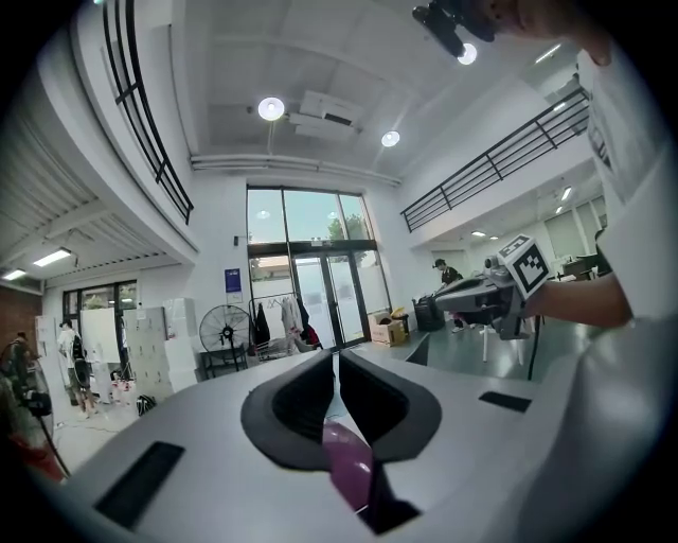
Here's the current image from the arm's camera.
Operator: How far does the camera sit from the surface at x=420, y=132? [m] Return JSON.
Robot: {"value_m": 3.60}
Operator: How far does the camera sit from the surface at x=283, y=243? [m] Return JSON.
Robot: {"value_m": 3.65}
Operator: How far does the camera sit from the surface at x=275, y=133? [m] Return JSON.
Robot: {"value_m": 3.28}
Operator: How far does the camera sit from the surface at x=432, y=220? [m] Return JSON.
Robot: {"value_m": 4.33}
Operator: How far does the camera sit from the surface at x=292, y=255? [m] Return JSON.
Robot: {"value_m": 3.72}
